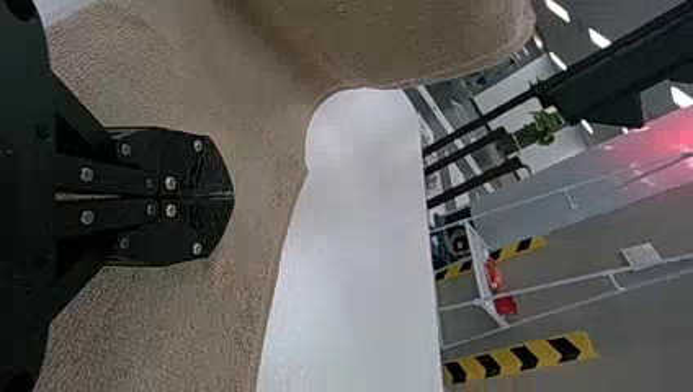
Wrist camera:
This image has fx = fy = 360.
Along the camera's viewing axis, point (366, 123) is 0.504 meters out.
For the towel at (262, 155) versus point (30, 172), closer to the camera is point (30, 172).
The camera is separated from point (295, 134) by 0.322 meters.
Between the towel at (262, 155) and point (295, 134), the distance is 0.053 meters.
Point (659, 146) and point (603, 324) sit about 1.148 meters from each other.
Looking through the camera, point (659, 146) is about 2.036 meters away.
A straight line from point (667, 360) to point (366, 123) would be 2.013 meters long.
